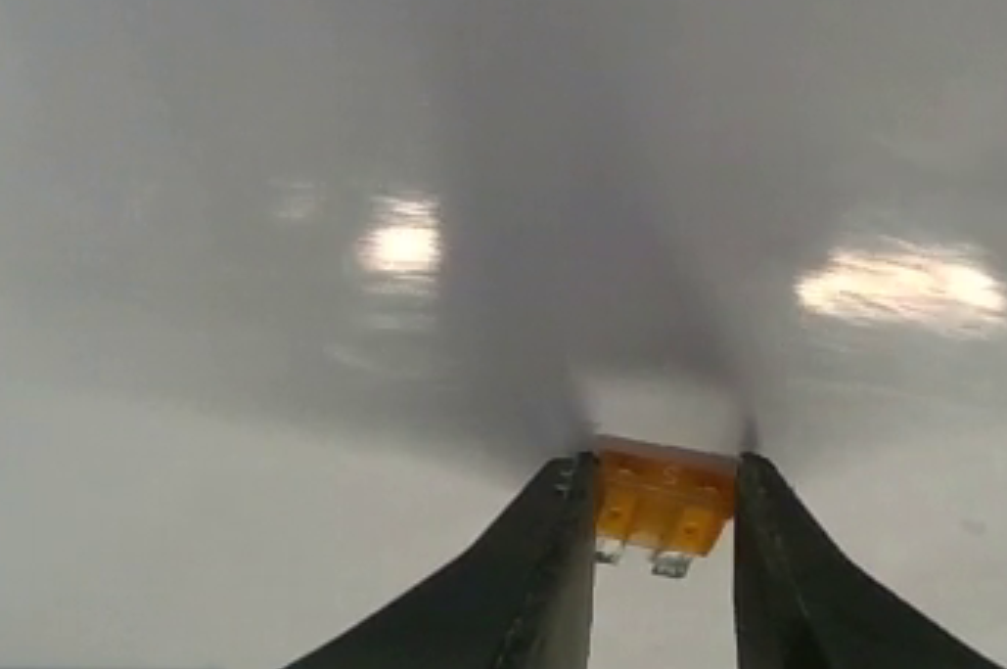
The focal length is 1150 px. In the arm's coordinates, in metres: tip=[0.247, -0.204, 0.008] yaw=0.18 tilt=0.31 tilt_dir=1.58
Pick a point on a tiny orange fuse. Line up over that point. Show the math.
Tiny orange fuse: pixel (667, 503)
Going straight down, the gripper lands at: (615, 471)
Gap right in the picture ≈ 0.007 m
Gap up in the picture ≈ -0.004 m
Picture right, in the arm's axes = (cos(yaw), sin(yaw)) = (cos(0.18), sin(0.18)) = (0.984, 0.179)
Picture up, in the arm's axes = (-sin(yaw), cos(yaw)) = (-0.179, 0.984)
Move = gap right × picture right + gap up × picture up = 0.007 × (0.984, 0.179) + (-0.004) × (-0.179, 0.984) = (0.008, -0.003) m
New position = tip + move = (0.247, -0.204) + (0.008, -0.003) = (0.255, -0.207) m
Distance to move = √(0.008² + (-0.003)²) = 0.009 m
Lined up to begin with (within 0.02 m)? 0.009 < 0.02, so yes
